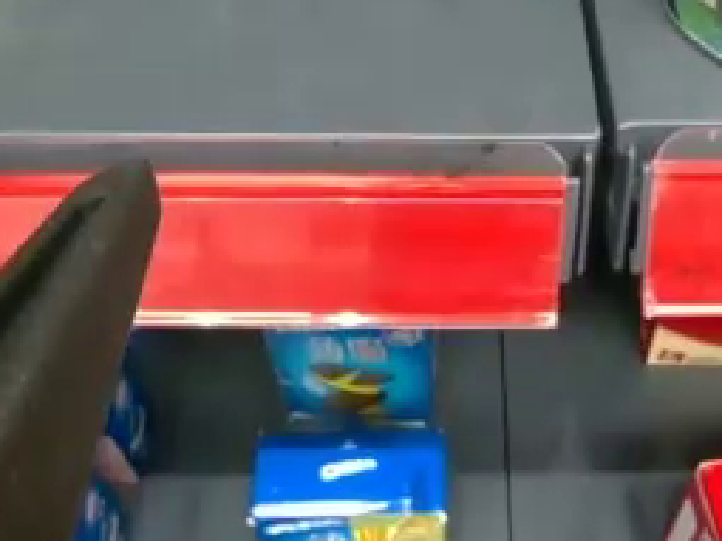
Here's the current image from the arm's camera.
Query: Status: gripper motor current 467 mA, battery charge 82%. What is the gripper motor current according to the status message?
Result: 467 mA
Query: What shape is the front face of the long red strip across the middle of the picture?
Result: It is a long, flat rectangle.
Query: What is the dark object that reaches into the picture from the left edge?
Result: A gripper finger
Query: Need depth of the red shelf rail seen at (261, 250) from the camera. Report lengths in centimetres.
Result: 22.5
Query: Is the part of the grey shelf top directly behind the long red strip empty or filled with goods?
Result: It is empty.
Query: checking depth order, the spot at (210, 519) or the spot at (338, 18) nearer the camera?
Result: spot at (338, 18)
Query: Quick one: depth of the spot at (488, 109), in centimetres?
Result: 21.9
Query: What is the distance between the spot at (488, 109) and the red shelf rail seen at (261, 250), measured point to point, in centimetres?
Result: 6.4
